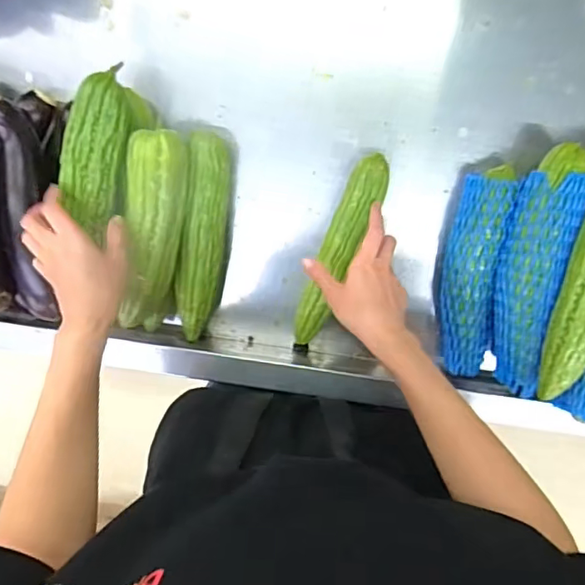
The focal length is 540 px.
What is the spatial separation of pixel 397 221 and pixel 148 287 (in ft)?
0.98

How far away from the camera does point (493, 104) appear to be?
60.6 centimetres

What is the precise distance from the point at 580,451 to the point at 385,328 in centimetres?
136.7

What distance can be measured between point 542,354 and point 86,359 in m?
0.44

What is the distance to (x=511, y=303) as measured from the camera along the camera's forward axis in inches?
21.93

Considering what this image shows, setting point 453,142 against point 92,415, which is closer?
point 92,415

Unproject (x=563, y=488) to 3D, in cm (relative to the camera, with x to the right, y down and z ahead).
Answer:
(85.1, 61.3, 158.6)

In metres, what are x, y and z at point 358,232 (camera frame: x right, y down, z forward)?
(0.074, -0.066, 0.601)

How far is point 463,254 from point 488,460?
244 millimetres

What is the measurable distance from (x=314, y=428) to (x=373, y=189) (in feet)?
0.89

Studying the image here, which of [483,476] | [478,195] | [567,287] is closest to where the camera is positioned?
[483,476]

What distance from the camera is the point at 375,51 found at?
605 mm

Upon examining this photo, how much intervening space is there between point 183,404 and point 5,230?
0.834 ft

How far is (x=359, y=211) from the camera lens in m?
0.60

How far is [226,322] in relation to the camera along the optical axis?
0.69m

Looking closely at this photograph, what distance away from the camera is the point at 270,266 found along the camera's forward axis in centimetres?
67.4

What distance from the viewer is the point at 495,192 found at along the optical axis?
0.57 metres

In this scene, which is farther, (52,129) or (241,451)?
(52,129)

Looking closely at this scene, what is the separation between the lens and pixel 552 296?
0.54 meters

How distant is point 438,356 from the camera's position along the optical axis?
2.115 ft

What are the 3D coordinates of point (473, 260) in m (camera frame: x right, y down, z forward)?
(0.201, -0.036, 0.587)

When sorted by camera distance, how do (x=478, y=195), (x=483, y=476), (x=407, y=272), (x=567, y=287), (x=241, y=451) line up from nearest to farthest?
(x=483, y=476), (x=241, y=451), (x=567, y=287), (x=478, y=195), (x=407, y=272)

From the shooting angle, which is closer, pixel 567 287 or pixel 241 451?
pixel 241 451
